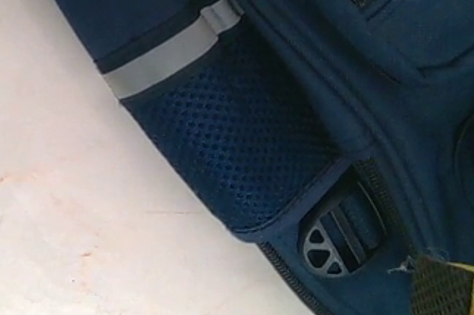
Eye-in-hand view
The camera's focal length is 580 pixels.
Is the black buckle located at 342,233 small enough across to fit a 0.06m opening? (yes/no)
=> Yes.
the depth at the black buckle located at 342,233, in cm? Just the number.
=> 21.3
